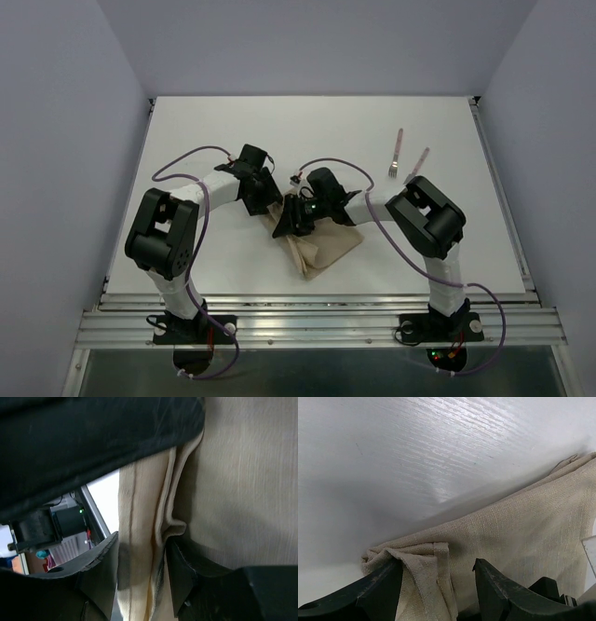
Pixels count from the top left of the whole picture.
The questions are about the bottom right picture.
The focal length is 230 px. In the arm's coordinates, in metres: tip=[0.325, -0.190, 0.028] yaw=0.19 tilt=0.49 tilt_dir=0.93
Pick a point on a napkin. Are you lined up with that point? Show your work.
Napkin: pixel (521, 528)
Where the gripper would land: (435, 557)
Error right in the picture ≈ 0.071 m
Error up in the picture ≈ 0.005 m
Picture right, in the arm's axes = (cos(yaw), sin(yaw)) = (cos(0.19), sin(0.19)) = (0.982, 0.189)
Picture up, in the arm's axes = (-sin(yaw), cos(yaw)) = (-0.189, 0.982)
Move = error right × picture right + error up × picture up = 0.071 × (0.982, 0.189) + 0.005 × (-0.189, 0.982) = (0.069, 0.018) m
Goal = tip + move = (0.325, -0.190) + (0.069, 0.018) = (0.394, -0.172) m
Length of the move = √(0.069² + 0.018²) = 0.071 m
Lined up (within 0.02 m)? 0.071 ≥ 0.02, so no
